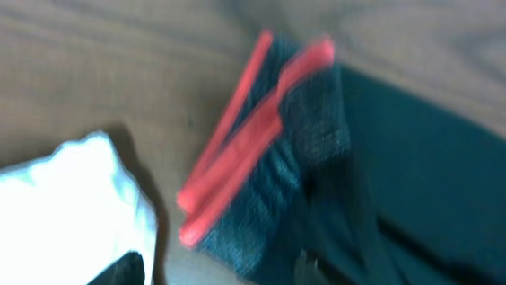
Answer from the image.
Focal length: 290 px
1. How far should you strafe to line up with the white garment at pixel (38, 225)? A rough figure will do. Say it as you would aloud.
ten centimetres to the left
